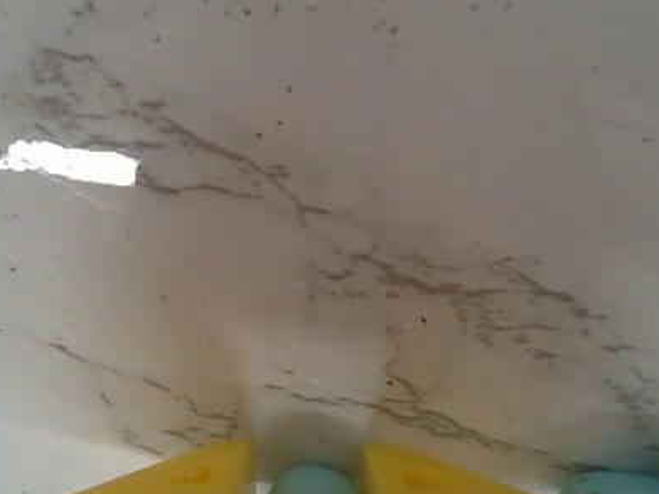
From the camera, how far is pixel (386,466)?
8.3 centimeters
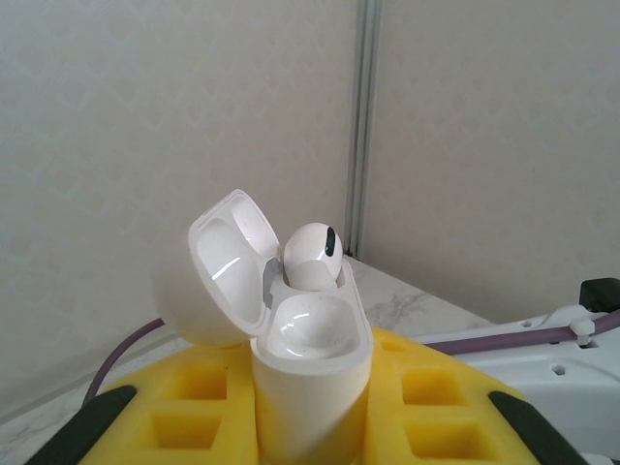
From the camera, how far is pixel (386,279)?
84.1 centimeters
